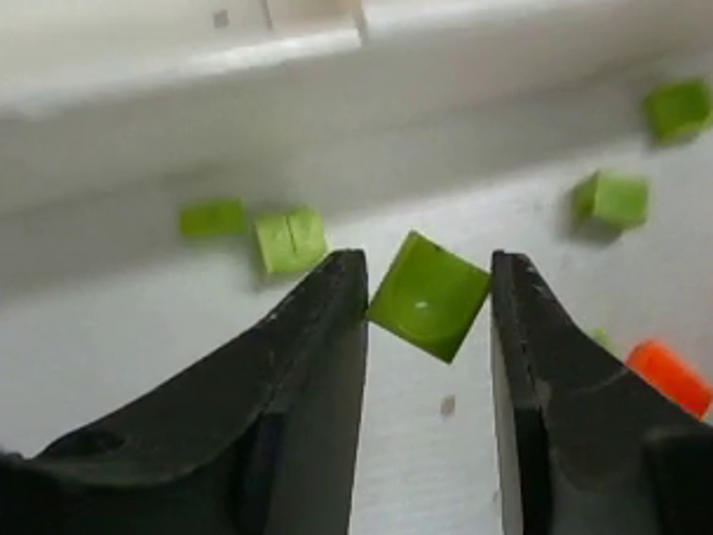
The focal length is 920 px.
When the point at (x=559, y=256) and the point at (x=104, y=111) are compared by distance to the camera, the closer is the point at (x=104, y=111).
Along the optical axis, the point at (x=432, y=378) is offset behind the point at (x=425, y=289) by 98 millimeters.
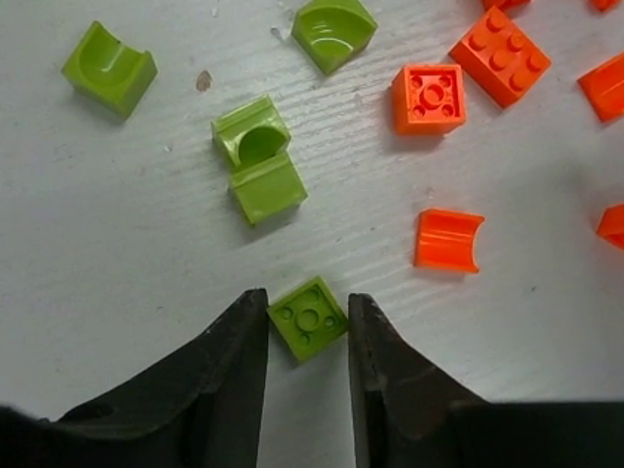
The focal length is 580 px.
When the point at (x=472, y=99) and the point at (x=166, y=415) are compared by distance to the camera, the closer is the point at (x=166, y=415).
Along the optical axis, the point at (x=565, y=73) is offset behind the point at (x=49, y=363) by 25 millimeters.
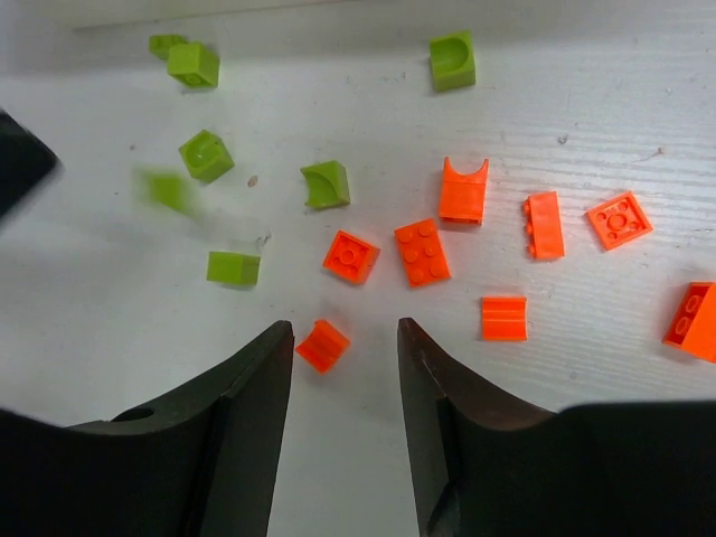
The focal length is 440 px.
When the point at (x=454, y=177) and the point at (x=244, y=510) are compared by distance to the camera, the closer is the point at (x=244, y=510).
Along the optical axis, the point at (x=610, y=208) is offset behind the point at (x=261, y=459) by 60 millimeters.
